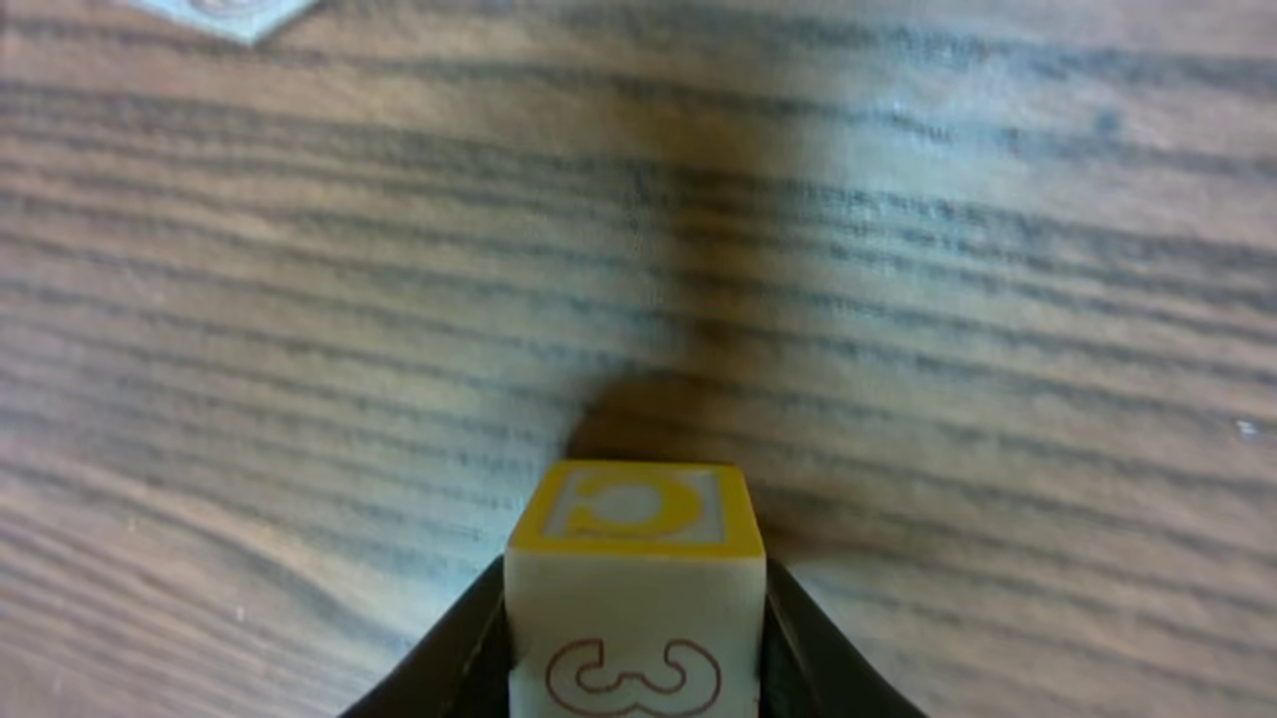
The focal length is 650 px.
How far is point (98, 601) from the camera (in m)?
0.124
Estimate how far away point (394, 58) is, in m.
0.092
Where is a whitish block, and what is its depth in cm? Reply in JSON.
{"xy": [635, 567], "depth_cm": 7.5}
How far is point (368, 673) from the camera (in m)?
0.119
